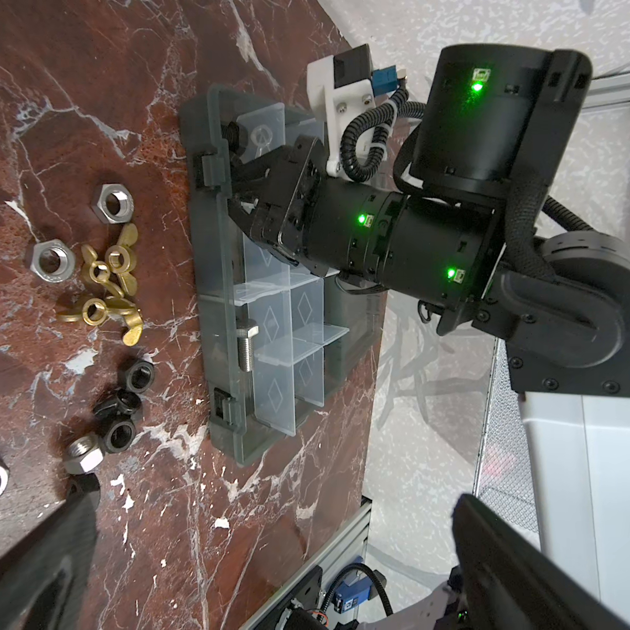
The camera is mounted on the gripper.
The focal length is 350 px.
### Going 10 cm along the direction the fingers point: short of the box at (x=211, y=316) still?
Yes

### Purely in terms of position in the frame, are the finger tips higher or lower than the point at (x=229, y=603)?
In the frame, the finger tips appear higher than the point at (x=229, y=603).

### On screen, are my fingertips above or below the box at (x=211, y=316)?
The fingertips appear below the box at (x=211, y=316) in the picture.

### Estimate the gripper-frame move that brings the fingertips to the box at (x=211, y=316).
In the end effector's own frame, reaching the box at (x=211, y=316) takes a move of 2.1 in to the left, 2.1 in down and 8.5 in forward.

